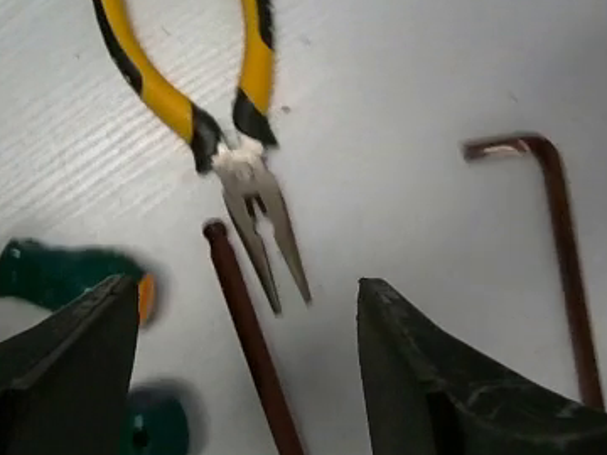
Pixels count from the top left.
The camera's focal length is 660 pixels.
The green screwdriver seen at column 48, row 277 lies roughly 5 inches from the fingertips.
Depth-wise, along the approach, the yellow-handled pliers seen at column 250, row 186 lies in front of the fingers by 4 inches.
